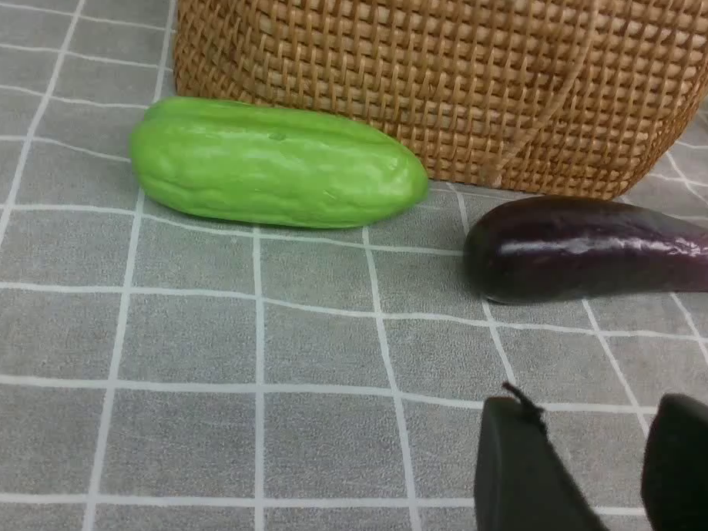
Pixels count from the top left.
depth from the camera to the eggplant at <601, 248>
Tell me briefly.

About 11.3 inches.

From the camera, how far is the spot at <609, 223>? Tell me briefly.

I'd say 11.4 inches.

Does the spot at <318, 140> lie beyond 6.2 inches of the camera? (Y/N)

Y

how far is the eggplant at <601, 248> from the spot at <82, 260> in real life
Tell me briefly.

Around 8.0 inches, point to point.

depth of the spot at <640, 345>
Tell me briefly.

Depth: 12.1 inches.

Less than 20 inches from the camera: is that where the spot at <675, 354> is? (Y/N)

Y

